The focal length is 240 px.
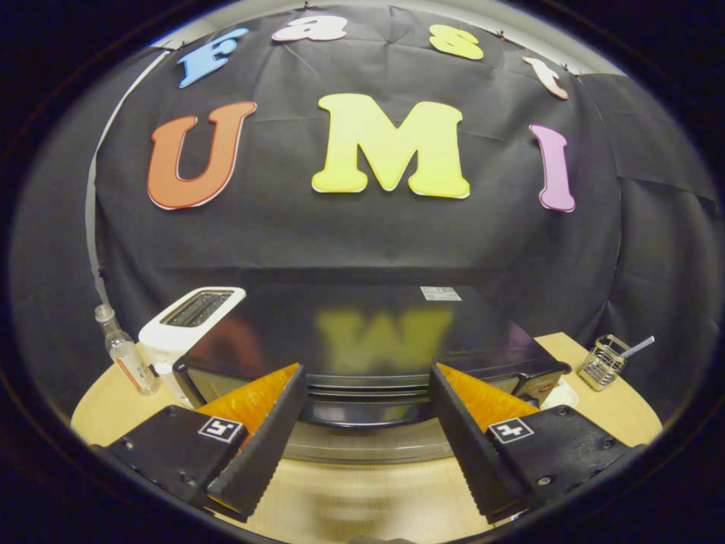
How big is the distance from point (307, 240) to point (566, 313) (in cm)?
85.3

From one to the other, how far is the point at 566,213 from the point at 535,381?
674 millimetres

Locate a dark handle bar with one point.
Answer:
(365, 412)

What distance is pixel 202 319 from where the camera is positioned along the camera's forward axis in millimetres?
289

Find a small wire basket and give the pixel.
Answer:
[603,363]

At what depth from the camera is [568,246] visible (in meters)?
0.539

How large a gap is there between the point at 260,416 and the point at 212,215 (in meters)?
0.525

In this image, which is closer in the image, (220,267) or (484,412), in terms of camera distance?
(484,412)

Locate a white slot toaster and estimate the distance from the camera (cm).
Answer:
(187,325), 26.5 cm

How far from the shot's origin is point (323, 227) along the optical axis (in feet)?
1.633

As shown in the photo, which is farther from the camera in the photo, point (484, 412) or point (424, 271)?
point (424, 271)

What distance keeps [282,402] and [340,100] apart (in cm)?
64.1

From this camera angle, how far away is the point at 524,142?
46.7 cm

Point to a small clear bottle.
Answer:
(124, 353)

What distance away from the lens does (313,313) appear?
26.1 centimetres

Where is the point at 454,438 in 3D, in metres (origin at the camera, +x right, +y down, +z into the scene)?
(0.042, 0.089, 0.080)

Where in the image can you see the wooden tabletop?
[365, 499]

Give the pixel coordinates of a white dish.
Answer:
(559,394)

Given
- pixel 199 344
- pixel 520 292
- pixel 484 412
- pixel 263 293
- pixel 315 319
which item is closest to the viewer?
pixel 484 412

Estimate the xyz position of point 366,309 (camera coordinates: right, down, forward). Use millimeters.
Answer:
(5, 49, 275)

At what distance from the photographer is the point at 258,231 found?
1.582 ft

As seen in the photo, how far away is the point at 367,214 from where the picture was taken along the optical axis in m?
0.501

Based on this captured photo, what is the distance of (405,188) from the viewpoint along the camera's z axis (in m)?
0.497
